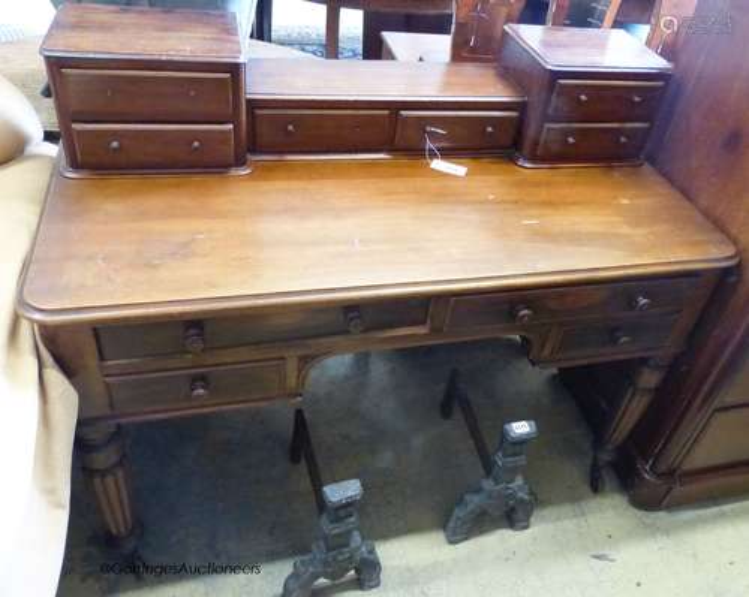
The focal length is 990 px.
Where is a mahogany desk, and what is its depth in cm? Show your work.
Pixel: (348, 285)
Endpoints: (24, 314), (731, 249)
Span in the image = sqrt((731 - 24)**2 + (314 - 249)**2) = 710 px
Physical span ~ 123.2 cm
Distance from the camera = focal length * physical span / span in the image = 990 * 123.2 / 710 = 171.8 cm
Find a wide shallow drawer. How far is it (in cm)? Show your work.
Pixel: (259, 329)
Endpoints: (101, 344), (427, 311)
Span in the image = sqrt((427 - 101)**2 + (344 - 311)**2) = 328 px
Physical span ~ 54.3 cm
Distance from the camera = focal length * physical span / span in the image = 990 * 54.3 / 328 = 163.9 cm
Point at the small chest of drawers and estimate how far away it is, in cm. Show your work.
Pixel: (147, 90)
Endpoints: (45, 60), (244, 117)
Span in the image = sqrt((244 - 45)**2 + (117 - 60)**2) = 207 px
Physical span ~ 36.8 cm
Distance from the camera = focal length * physical span / span in the image = 990 * 36.8 / 207 = 176.0 cm
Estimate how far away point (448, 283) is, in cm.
164.6
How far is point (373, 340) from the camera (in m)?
1.74
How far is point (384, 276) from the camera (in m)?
1.63
